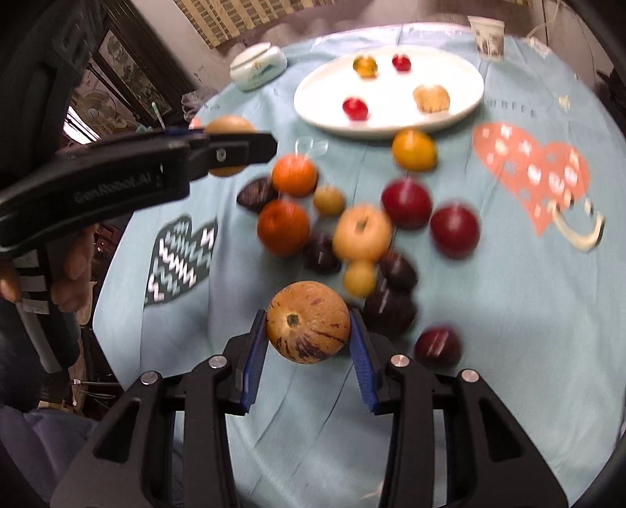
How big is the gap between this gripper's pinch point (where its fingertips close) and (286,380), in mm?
72

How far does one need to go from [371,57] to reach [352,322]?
36.9 centimetres

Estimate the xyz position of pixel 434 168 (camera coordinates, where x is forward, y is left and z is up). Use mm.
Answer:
(191, -115, 81)

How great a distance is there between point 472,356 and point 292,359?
120 mm

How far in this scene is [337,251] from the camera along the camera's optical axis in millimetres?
178

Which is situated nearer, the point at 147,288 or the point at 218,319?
the point at 218,319

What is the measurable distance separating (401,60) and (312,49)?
13.16 inches

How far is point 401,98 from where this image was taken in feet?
0.80

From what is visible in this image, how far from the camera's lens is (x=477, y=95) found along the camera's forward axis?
0.17m

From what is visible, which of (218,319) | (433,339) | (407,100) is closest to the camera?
(433,339)

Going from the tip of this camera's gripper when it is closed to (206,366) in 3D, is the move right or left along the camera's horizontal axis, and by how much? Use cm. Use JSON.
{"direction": "left", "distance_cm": 3.7}

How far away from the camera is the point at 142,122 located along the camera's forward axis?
4.547ft

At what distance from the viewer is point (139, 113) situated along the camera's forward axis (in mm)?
1289

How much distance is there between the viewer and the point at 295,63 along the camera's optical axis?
0.43 m

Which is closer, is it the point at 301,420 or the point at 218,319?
the point at 301,420

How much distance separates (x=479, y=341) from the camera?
0.13 m

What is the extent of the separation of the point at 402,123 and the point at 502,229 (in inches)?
5.00

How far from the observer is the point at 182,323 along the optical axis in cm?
23.1

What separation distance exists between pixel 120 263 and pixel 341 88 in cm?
49.8

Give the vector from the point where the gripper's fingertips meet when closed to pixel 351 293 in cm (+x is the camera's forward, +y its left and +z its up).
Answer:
(3.4, -2.8, 1.0)

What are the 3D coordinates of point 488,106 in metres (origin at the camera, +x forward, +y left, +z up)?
(0.191, -0.221, 0.185)

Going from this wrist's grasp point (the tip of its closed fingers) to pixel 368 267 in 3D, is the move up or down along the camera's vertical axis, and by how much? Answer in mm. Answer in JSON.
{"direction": "up", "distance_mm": 28}

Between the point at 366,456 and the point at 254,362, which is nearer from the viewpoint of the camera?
the point at 254,362

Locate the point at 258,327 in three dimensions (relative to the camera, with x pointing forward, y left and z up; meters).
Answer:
(0.101, 0.023, -0.032)

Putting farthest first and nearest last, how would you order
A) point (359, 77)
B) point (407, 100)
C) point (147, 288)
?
point (359, 77) > point (147, 288) > point (407, 100)

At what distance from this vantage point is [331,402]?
0.482ft

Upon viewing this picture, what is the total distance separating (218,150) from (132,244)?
1.291 feet
